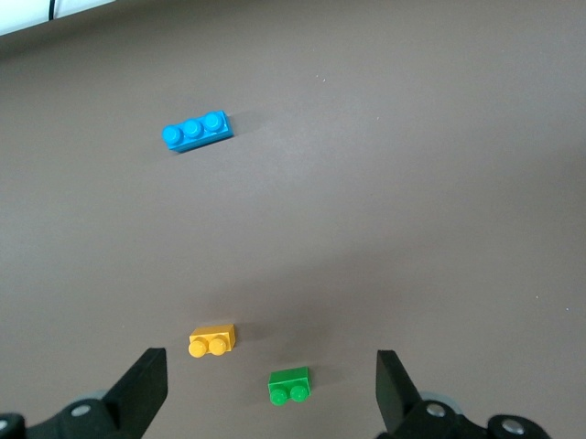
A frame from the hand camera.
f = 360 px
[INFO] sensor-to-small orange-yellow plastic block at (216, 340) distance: 0.531 meters
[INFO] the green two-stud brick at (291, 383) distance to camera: 0.547 meters
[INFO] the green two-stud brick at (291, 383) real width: 0.065 meters
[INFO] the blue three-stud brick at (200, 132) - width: 0.042 meters
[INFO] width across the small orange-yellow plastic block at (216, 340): 0.067 meters
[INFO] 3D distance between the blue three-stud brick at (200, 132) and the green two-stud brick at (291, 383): 0.406 meters
